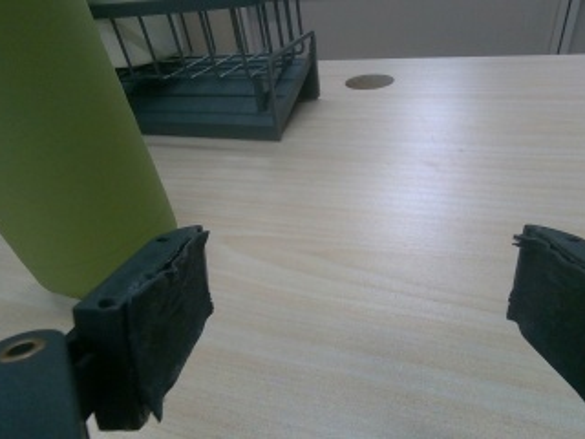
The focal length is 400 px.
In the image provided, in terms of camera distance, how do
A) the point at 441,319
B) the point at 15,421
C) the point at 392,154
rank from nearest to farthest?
the point at 15,421
the point at 441,319
the point at 392,154

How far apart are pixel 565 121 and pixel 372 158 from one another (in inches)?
5.82

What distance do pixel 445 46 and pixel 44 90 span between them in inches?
61.73

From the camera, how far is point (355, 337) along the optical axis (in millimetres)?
155

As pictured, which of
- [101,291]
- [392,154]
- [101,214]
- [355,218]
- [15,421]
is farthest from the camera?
[392,154]

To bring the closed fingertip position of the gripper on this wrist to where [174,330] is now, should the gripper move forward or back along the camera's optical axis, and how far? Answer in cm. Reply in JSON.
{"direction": "back", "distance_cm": 3.2}

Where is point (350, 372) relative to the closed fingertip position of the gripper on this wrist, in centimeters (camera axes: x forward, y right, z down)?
(3.1, 0.3, 4.9)

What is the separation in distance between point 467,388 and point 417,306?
0.127 ft

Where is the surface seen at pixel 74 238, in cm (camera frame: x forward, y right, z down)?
(17.6, -9.2, 0.8)

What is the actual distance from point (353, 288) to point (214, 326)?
62 millimetres

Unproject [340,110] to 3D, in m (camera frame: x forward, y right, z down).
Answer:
(0.346, 0.043, -0.095)

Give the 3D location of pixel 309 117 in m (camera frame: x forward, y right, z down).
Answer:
(0.342, 0.016, -0.087)

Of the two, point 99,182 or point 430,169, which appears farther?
point 430,169

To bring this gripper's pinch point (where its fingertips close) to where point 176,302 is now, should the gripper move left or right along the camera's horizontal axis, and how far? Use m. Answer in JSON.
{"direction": "left", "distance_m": 0.040}

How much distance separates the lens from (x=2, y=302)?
0.204 meters

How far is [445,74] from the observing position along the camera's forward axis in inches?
15.48

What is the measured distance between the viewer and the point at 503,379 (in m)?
0.131

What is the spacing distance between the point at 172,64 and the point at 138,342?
0.370m

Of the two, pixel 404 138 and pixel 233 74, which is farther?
pixel 233 74

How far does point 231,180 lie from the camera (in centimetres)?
27.3

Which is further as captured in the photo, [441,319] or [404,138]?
[404,138]

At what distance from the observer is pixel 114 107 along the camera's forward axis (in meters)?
0.169

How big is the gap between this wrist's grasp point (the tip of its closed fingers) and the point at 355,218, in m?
0.107

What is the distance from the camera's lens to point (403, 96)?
35.7 cm

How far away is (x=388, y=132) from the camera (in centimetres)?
29.9

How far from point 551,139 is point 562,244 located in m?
0.222

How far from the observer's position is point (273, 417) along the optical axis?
134 millimetres
